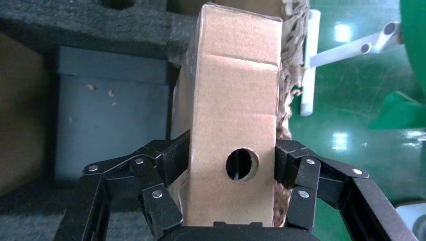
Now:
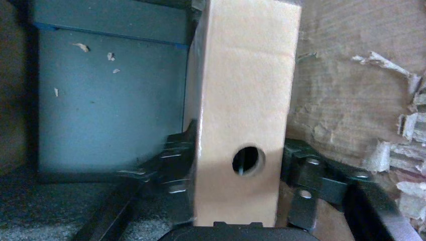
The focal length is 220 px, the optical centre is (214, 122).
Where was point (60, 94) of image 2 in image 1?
[73, 121]
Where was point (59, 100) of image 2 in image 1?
[72, 125]
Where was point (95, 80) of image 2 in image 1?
[99, 110]
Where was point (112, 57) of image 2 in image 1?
[112, 94]
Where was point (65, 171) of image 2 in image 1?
[73, 179]
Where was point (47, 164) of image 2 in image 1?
[62, 174]
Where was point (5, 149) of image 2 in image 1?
[33, 162]
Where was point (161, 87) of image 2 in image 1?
[148, 115]
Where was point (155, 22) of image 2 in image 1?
[144, 69]
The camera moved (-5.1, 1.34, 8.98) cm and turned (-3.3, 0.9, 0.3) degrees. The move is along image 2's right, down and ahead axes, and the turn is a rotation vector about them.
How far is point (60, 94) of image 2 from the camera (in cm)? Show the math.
Match in image 1: (73, 121)
Lens distortion: small
Without the rotation = (73, 121) rotated by (3.3, -0.9, -0.3) degrees = (68, 109)
Disparity in y = 109 - 94 = 15 px
Pixels from centre = 109 - 122 = -13 px
Depth = (focal length * move down - pixels from centre * move ahead) / disparity = (220 * 1.34 - (-13) * 8.98) / 15 = (294.8 - (-116.74)) / 15 = 411.54 / 15 = 27.4 cm
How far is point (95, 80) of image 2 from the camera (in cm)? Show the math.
Match in image 1: (99, 110)
Lens distortion: small
Without the rotation = (99, 110) rotated by (3.3, -0.9, -0.3) degrees = (94, 98)
Disparity in y = 98 - 80 = 18 px
Pixels from centre = 98 - 122 = -24 px
Depth = (focal length * move down - pixels from centre * move ahead) / disparity = (220 * 1.34 - (-24) * 8.98) / 18 = (294.8 - (-215.52)) / 18 = 510.32 / 18 = 28.4 cm
